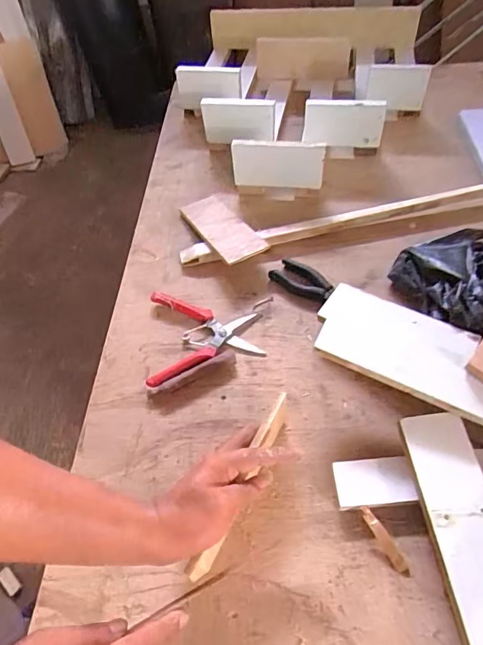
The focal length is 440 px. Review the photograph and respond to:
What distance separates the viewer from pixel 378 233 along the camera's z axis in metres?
0.707

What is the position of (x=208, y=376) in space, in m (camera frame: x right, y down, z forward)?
(-0.043, 0.069, 0.568)

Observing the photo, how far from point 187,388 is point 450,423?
308 millimetres

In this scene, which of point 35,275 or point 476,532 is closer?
point 476,532

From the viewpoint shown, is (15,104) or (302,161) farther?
(15,104)

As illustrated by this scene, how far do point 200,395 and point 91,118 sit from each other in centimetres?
193.9

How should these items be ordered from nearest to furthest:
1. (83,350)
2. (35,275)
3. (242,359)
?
(242,359), (83,350), (35,275)

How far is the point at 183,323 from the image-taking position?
2.060 feet

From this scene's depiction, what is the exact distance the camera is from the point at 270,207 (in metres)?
0.769

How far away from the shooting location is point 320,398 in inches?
21.54

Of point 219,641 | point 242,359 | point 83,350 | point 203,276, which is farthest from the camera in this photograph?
point 83,350

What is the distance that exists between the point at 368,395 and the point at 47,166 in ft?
6.398

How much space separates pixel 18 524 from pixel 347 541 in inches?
12.25

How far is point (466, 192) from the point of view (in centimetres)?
71.0

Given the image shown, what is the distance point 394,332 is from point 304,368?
0.398 ft

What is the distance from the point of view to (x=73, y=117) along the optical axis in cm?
205.2

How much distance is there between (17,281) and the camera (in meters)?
1.646

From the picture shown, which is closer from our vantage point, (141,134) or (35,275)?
(35,275)

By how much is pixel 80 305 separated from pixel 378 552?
1.380 m

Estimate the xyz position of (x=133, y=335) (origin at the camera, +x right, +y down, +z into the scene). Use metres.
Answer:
(-0.155, 0.018, 0.626)

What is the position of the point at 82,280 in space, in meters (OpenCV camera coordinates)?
(-0.593, -0.158, 1.643)

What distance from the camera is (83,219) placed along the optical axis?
182.1cm

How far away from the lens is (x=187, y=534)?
37.1cm
